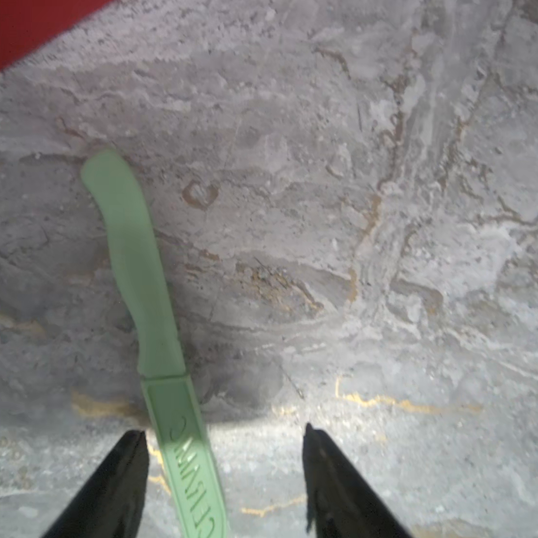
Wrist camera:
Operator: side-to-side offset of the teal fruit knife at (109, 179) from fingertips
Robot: left 4.7 cm
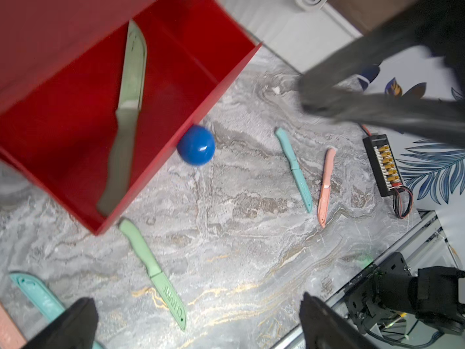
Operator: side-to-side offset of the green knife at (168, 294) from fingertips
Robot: left 4.5 cm
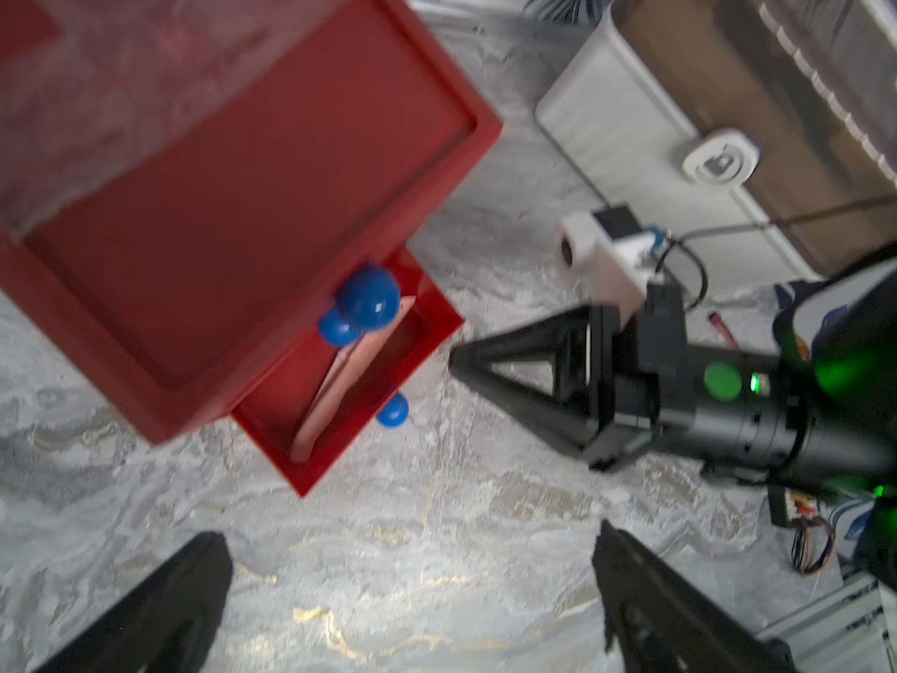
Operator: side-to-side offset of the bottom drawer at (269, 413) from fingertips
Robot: left 12.3 cm
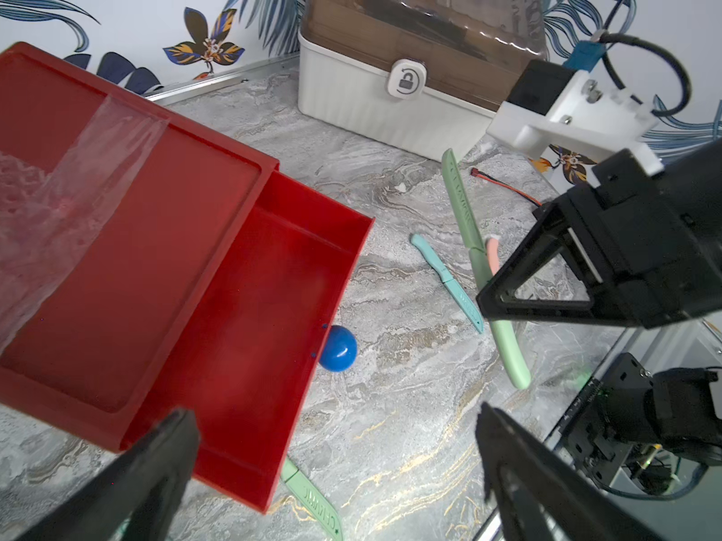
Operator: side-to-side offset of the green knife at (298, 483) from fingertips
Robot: left 4.4 cm
